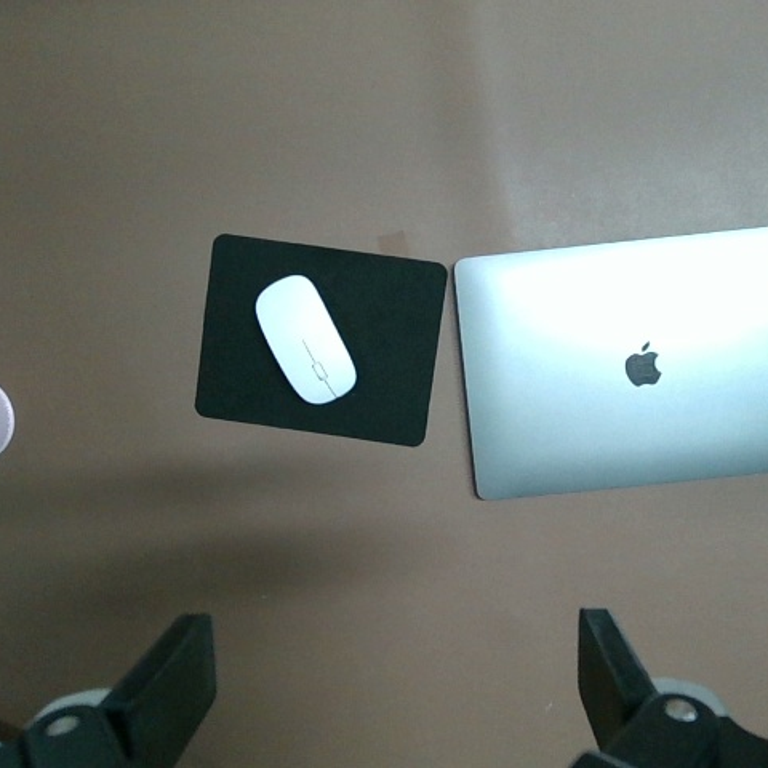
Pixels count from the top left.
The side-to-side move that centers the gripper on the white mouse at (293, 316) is 4.4 in to the left.
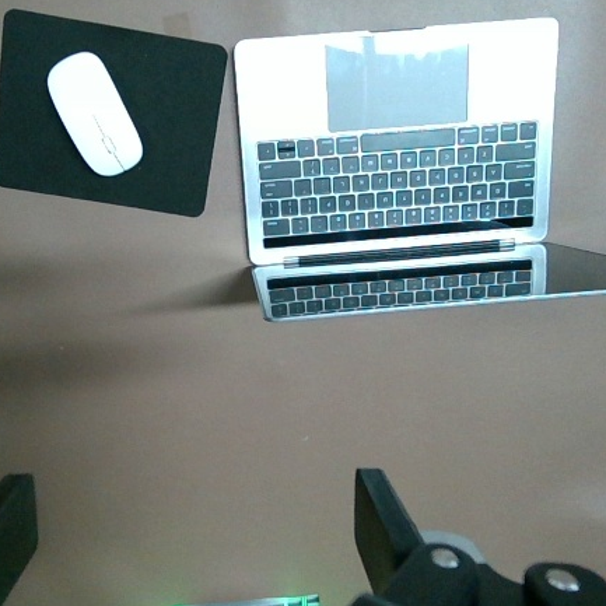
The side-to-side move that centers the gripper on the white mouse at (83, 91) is 4.9 in to the left.
